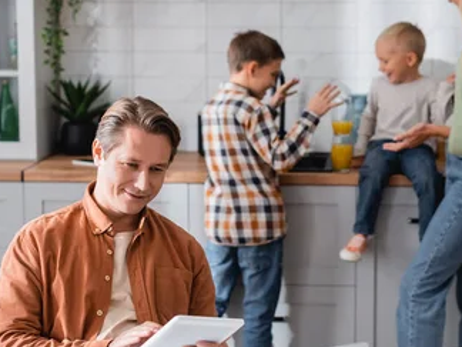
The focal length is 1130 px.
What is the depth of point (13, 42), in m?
4.26
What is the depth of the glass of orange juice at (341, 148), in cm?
401.6
